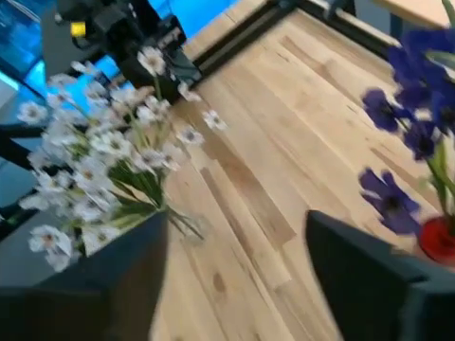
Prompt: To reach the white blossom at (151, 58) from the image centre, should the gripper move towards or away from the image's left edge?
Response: towards

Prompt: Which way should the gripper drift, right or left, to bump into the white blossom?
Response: left

